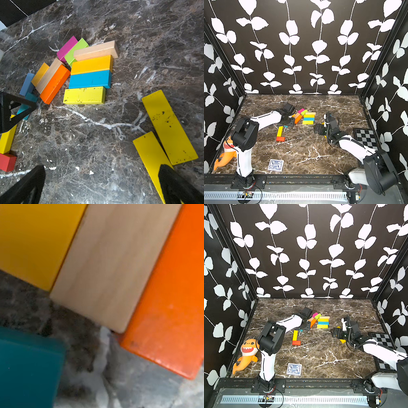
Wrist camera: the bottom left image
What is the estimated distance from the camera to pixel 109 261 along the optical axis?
0.315ft

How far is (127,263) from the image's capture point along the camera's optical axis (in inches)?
3.82

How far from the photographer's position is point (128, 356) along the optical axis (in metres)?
0.119

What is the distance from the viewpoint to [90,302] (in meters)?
0.098

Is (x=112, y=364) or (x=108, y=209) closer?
(x=108, y=209)

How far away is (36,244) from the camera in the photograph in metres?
0.090

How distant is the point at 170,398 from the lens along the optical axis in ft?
0.407

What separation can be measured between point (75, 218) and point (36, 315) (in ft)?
0.136

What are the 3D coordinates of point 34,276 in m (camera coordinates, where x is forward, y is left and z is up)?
(0.092, 0.024, 0.010)

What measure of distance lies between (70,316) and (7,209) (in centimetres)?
4.7

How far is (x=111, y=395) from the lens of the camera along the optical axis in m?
0.121

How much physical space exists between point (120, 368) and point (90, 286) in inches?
1.54

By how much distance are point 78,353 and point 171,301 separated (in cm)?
4.2

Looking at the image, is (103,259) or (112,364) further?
(112,364)

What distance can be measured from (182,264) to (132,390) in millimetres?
53

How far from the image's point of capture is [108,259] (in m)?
0.096

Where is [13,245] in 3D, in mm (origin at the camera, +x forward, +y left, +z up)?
(89, 31, 20)

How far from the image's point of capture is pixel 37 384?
0.100 metres

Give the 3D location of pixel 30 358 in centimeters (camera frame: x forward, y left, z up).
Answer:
(9.8, 2.6, -1.7)
